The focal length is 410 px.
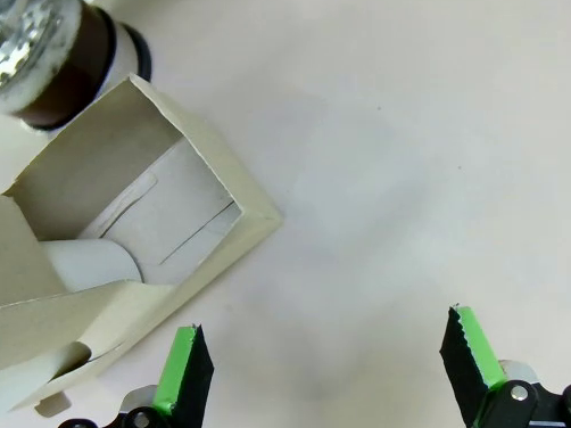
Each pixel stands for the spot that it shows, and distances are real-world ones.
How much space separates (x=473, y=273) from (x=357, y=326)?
0.244 feet

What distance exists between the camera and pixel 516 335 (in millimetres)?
212

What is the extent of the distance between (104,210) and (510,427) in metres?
0.265

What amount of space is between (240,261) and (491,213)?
153 millimetres

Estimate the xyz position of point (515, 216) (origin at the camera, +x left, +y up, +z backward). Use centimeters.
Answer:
(-13.6, -0.1, -21.8)

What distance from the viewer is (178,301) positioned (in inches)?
8.58

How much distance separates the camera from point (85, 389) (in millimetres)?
261

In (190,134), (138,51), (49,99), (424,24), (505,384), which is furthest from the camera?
(138,51)

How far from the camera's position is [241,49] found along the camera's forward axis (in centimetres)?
25.8

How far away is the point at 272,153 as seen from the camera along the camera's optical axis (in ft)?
0.815

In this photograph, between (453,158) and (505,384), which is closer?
(505,384)

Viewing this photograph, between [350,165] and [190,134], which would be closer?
[190,134]

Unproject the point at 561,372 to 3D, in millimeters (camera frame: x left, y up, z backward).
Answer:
(-171, -98, -203)

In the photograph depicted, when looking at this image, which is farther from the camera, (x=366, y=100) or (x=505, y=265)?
(x=366, y=100)

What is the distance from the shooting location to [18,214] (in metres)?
0.175

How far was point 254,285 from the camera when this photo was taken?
24.4 centimetres

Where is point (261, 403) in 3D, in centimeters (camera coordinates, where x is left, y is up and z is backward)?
(1.6, -11.7, -23.7)

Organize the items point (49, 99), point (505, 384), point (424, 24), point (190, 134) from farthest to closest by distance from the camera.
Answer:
1. point (424, 24)
2. point (49, 99)
3. point (190, 134)
4. point (505, 384)

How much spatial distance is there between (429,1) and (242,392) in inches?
11.00

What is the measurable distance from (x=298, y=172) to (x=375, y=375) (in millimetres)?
129

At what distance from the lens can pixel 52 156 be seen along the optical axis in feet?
0.591

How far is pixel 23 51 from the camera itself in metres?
0.172

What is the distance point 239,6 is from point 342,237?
0.173 m
